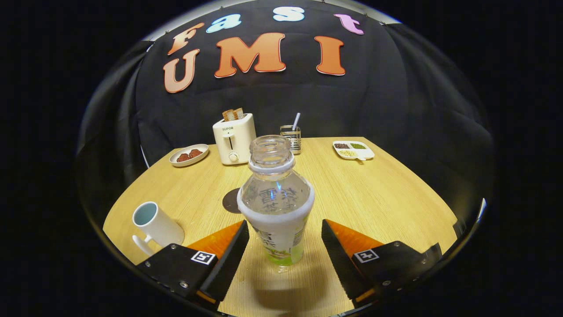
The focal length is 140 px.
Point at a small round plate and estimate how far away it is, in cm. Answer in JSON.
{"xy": [200, 146], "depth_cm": 59.8}
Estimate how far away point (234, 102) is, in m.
0.616
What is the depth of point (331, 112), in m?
0.636
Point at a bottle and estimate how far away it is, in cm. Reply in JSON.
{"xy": [276, 193], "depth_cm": 9.8}
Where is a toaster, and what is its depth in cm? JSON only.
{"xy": [233, 132], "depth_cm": 39.3}
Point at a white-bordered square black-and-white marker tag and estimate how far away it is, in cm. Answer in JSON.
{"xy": [366, 256], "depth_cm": 6.4}
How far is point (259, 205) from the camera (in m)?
0.098
